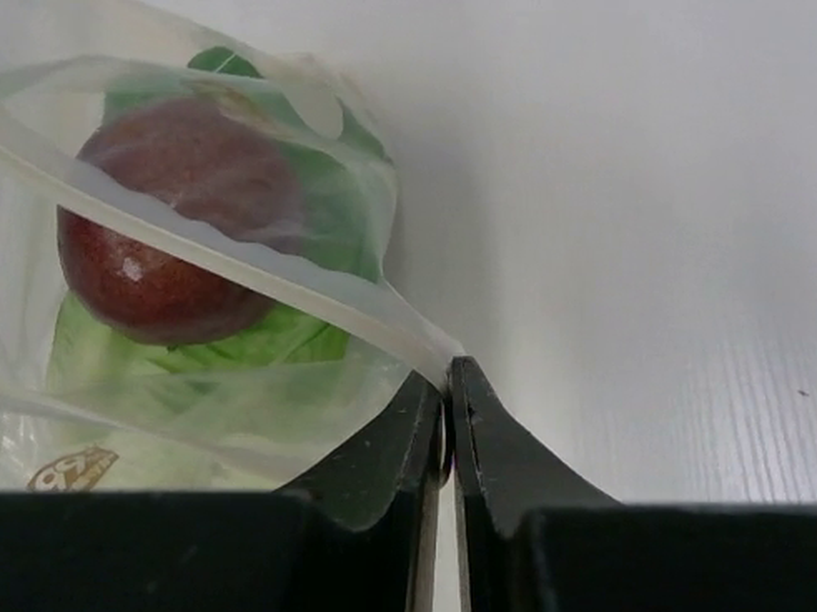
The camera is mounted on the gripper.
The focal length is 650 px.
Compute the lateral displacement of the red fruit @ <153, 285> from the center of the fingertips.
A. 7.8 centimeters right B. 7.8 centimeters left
B
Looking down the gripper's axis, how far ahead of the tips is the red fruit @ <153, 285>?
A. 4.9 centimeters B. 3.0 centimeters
B
